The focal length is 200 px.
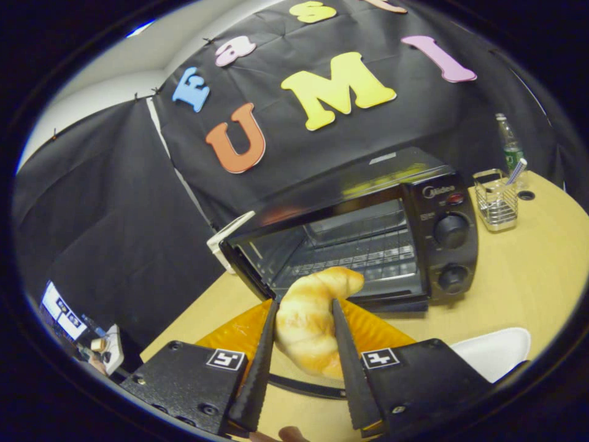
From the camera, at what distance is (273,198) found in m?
0.799

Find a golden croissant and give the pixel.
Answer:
(310, 319)

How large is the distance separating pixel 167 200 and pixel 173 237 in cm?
22.1

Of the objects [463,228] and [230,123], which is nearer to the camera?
[463,228]

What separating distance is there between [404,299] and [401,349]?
0.192 meters

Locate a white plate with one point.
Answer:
(491, 350)

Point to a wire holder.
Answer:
(495, 199)

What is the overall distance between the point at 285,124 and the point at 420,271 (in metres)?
0.682

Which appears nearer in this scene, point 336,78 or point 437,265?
point 437,265

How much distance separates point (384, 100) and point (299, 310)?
675 mm

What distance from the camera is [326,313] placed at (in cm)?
11.7

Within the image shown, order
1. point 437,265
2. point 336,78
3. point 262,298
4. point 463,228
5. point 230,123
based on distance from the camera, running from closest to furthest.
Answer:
point 463,228, point 437,265, point 262,298, point 336,78, point 230,123

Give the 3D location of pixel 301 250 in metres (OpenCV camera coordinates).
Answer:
(0.014, 0.068, 0.398)

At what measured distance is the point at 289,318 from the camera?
0.110 metres

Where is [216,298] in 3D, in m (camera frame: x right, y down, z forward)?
(-0.220, 0.243, 0.482)

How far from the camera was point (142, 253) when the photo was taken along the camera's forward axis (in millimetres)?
725

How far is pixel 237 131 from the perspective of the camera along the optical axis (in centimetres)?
73.7

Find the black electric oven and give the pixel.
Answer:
(381,239)

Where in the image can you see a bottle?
(508, 144)

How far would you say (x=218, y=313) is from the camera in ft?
1.315

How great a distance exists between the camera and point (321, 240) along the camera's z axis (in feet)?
1.431

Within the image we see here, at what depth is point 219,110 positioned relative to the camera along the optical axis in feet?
2.394
